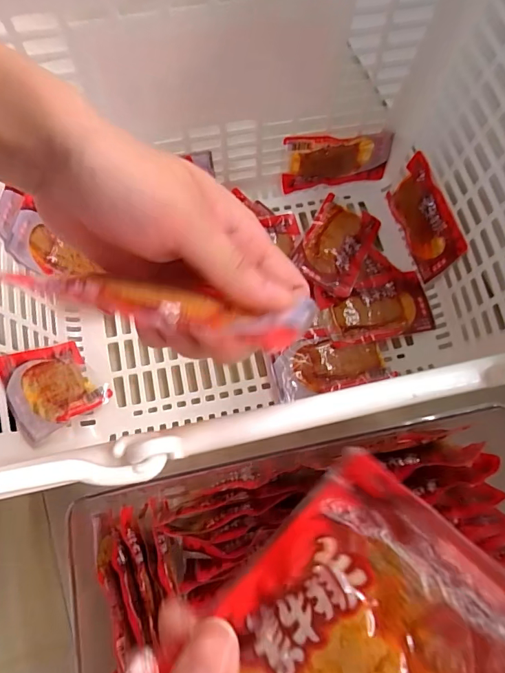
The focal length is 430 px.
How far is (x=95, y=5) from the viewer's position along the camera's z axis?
0.28 meters

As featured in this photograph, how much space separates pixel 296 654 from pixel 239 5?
365 mm

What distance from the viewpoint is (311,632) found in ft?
0.40

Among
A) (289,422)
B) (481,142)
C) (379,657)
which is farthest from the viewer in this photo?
(481,142)

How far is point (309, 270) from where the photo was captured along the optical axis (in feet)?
1.35

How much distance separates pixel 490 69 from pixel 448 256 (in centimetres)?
14.7

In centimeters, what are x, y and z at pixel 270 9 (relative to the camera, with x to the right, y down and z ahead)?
(1.3, -23.1, 30.5)

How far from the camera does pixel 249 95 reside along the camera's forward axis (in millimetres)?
370

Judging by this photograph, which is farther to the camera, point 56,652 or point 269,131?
point 269,131

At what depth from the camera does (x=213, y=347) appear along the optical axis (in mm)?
176

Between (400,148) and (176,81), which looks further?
(400,148)

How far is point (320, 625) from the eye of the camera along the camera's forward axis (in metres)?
0.12

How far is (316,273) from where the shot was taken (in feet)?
1.36

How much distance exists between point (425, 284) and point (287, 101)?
0.22m

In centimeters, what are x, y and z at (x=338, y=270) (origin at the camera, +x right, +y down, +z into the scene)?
(8.3, -6.4, 41.6)

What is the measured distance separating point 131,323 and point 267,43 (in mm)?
263

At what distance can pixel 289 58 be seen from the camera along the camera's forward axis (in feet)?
1.14

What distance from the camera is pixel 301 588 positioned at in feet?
0.42

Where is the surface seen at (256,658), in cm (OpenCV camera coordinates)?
(0.1, 9.4, 12.6)

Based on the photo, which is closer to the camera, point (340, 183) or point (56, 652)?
point (56, 652)

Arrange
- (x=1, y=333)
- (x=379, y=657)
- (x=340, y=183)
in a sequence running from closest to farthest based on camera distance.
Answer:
(x=379, y=657) → (x=1, y=333) → (x=340, y=183)

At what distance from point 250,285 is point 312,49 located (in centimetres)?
27.8

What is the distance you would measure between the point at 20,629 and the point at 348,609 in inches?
13.67
